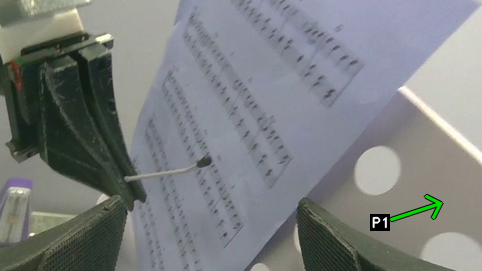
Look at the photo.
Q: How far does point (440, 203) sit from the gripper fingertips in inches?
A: Roughly 3.4in.
